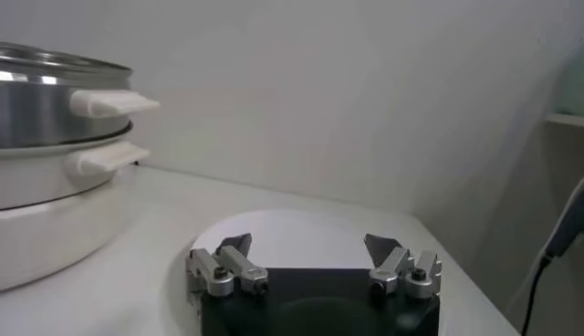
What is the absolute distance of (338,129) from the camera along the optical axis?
0.642 metres

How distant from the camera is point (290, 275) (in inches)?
6.37

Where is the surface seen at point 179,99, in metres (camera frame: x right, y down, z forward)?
(-0.246, -0.147, 0.630)

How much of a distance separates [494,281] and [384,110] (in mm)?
524

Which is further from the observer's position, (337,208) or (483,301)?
(337,208)

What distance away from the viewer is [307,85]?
61.7cm

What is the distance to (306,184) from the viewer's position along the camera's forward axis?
0.676m

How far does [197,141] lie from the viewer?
0.654 metres

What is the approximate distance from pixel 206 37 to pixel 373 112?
0.375 meters

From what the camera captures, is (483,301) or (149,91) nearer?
(483,301)

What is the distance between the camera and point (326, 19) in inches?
22.94

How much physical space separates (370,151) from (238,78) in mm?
320

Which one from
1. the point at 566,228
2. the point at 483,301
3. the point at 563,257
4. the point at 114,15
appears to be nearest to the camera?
the point at 483,301

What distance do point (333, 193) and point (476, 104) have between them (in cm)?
35.5

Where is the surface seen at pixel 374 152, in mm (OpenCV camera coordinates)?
(173, -38, 654)

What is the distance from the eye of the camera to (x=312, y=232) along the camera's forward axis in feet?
1.580

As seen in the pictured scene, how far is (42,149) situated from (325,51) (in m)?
0.490

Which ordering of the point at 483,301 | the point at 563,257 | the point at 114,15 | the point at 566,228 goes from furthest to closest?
the point at 563,257
the point at 114,15
the point at 566,228
the point at 483,301

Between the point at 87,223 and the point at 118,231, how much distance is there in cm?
7.6

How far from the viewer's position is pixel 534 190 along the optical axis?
0.678m

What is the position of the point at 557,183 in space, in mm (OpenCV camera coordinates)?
(596, 31, 674)

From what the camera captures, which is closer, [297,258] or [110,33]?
[297,258]

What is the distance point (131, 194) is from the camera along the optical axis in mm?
534
